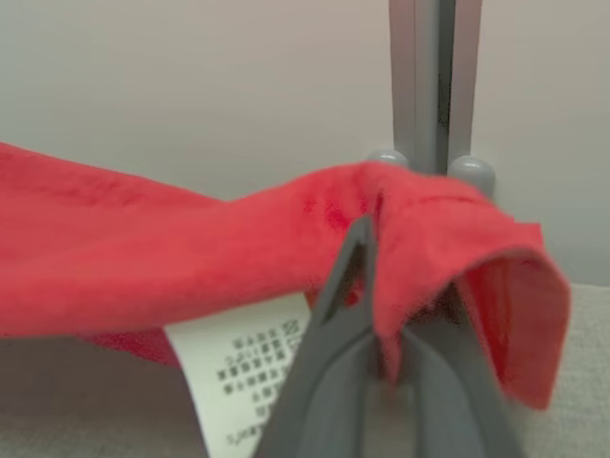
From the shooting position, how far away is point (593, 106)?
0.406 metres

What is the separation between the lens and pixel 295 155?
0.520m

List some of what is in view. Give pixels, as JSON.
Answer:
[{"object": "care label", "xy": [237, 374]}]

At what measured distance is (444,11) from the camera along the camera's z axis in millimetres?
414

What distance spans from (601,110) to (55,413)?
15.46 inches

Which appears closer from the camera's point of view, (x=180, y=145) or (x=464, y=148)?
(x=464, y=148)

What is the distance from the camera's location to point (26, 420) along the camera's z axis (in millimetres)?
182

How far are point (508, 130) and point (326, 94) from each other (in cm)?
14.9

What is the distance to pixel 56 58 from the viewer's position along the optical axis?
1.772 ft

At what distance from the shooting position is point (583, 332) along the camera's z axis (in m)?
0.189

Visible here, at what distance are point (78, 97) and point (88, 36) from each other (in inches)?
2.66

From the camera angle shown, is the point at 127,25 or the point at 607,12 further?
the point at 127,25

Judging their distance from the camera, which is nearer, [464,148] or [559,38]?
[559,38]

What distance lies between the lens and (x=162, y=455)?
0.549 feet

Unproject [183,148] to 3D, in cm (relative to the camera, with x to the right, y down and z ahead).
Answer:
(-10.8, -7.5, 55.6)

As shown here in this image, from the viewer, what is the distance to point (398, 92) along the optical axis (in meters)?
0.455

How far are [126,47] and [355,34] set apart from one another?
7.83 inches

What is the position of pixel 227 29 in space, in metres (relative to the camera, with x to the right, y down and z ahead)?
(-0.060, -0.157, 0.465)
